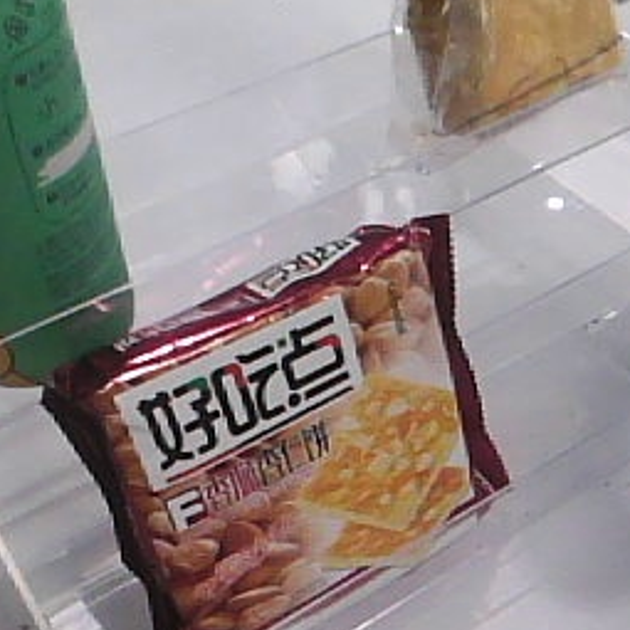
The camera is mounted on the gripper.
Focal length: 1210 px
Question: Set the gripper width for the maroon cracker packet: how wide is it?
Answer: 13.5 centimetres

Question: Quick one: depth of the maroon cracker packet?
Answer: 39.4 centimetres

